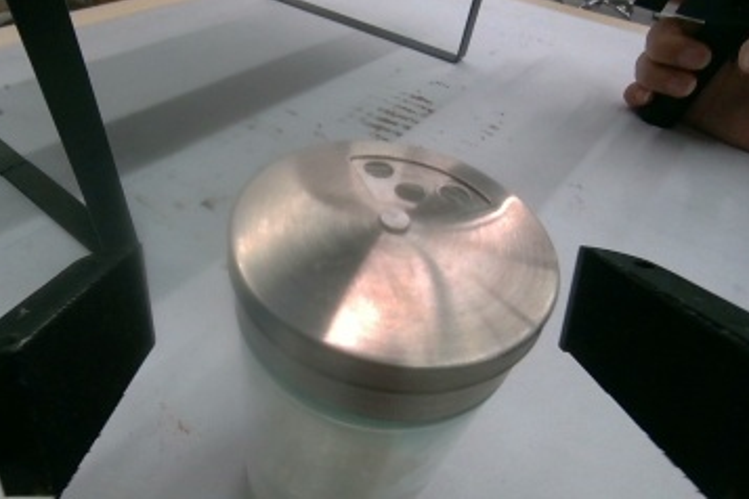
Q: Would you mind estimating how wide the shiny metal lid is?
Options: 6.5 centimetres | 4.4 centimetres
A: 4.4 centimetres
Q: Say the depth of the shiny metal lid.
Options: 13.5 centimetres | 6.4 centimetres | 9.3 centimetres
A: 6.4 centimetres
